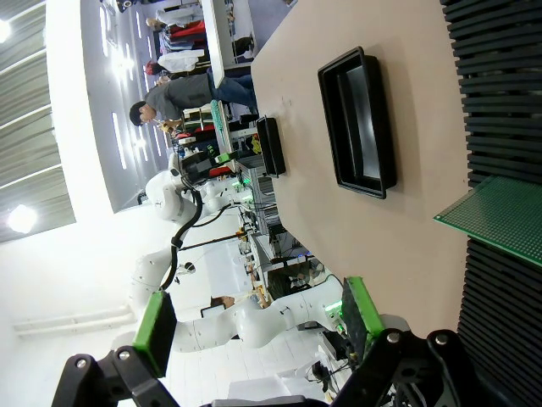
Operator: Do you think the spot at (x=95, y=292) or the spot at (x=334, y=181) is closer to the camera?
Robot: the spot at (x=334, y=181)
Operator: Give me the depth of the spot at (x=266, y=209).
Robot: 9.1 feet
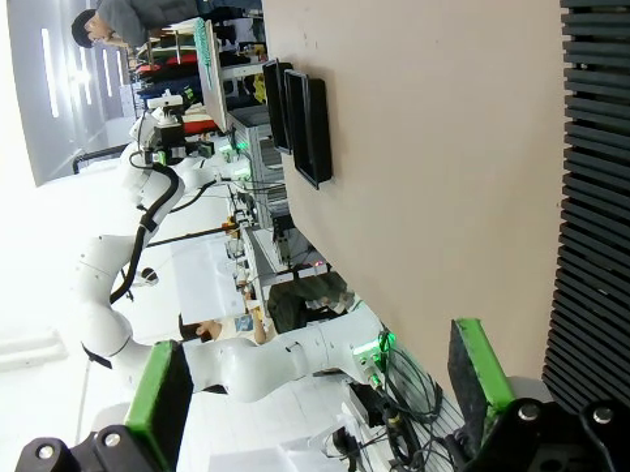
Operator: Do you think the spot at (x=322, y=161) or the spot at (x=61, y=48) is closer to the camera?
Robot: the spot at (x=322, y=161)
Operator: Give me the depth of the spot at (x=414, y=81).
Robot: 1.4 feet
